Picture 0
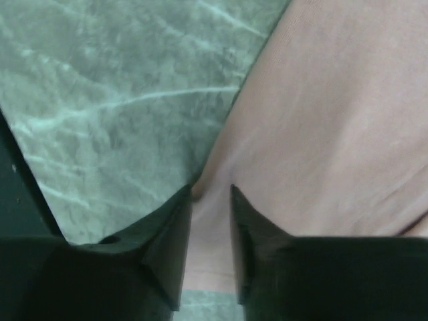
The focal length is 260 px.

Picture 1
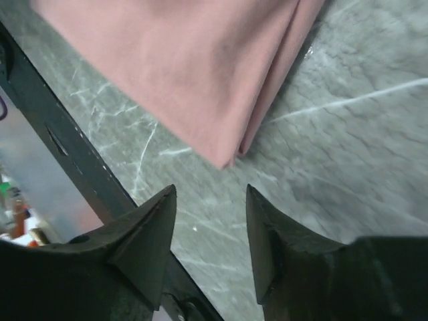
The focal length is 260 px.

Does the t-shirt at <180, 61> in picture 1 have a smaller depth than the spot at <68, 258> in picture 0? No.
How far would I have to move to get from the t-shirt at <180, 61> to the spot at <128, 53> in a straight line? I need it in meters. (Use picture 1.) 0.056 m.
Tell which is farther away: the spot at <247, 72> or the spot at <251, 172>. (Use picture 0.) The spot at <251, 172>.
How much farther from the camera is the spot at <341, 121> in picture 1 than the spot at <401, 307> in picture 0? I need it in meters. 0.110 m.
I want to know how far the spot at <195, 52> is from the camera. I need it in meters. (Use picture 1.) 0.151 m.
